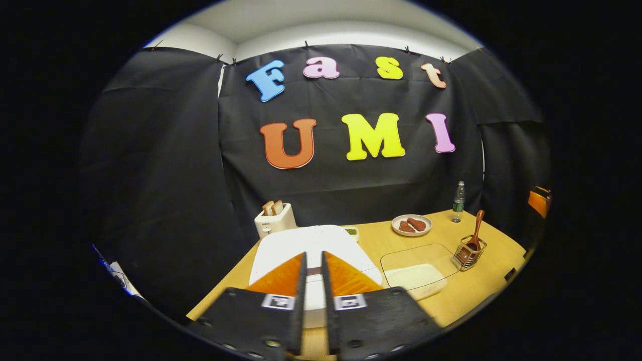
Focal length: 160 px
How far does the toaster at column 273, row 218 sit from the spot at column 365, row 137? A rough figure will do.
0.62 meters.
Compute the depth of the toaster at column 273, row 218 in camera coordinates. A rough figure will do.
0.54 meters.
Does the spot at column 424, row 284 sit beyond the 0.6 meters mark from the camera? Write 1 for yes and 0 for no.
0
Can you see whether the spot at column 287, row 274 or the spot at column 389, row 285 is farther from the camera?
The spot at column 389, row 285.
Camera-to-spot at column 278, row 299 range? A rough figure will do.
0.06 meters.
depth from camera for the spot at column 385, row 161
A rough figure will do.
0.78 meters.
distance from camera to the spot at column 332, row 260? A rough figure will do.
0.12 meters.
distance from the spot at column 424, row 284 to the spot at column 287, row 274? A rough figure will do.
0.41 meters.
